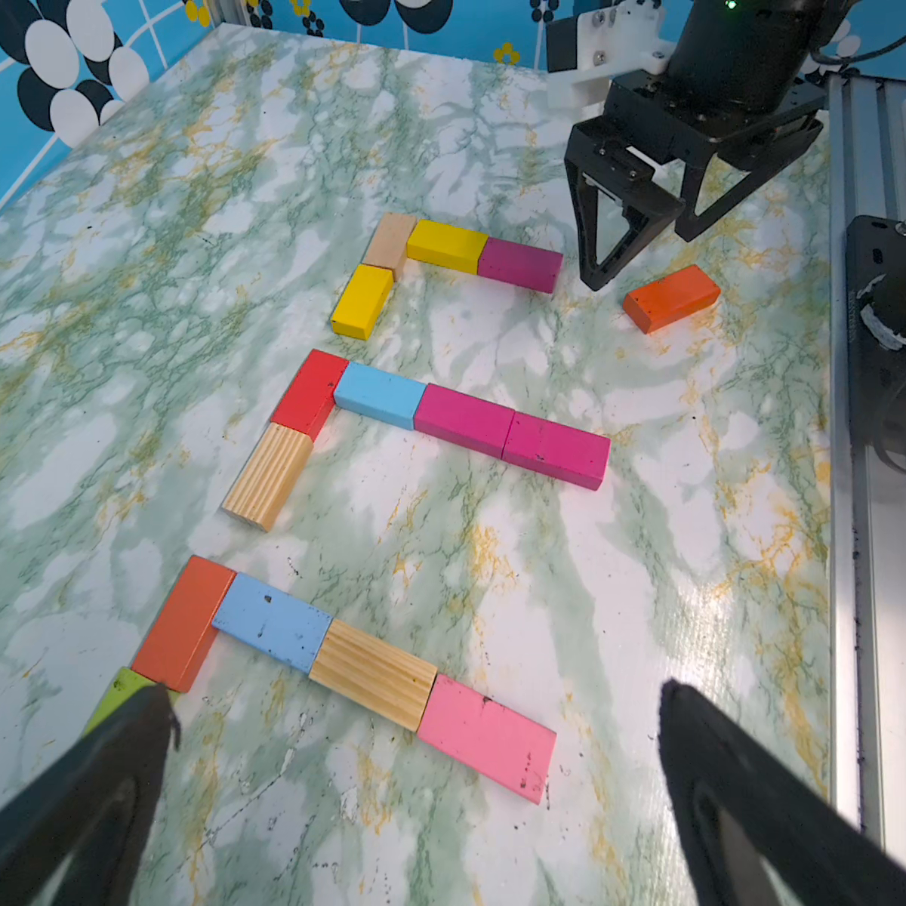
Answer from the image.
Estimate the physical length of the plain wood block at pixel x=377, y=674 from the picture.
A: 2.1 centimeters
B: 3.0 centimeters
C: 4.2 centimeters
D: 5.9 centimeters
D
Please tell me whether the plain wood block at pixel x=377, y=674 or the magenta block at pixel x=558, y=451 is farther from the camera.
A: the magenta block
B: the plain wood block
A
